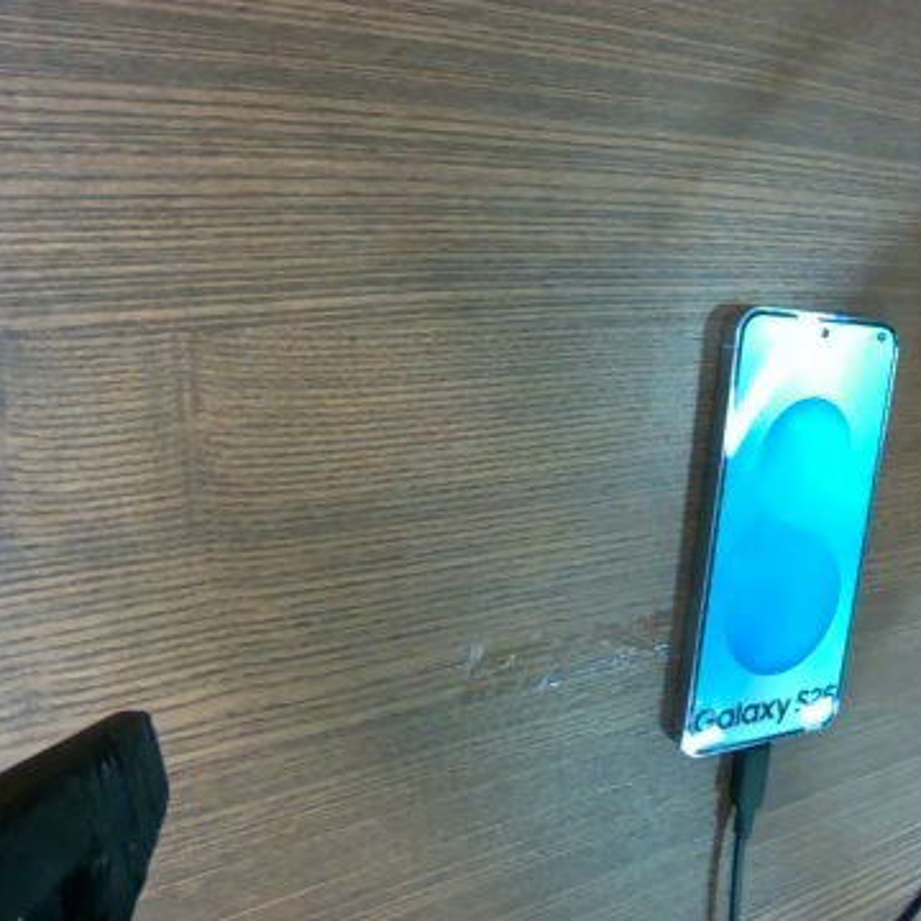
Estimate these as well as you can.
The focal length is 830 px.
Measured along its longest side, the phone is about 0.145 m.
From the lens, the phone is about 0.264 m away.
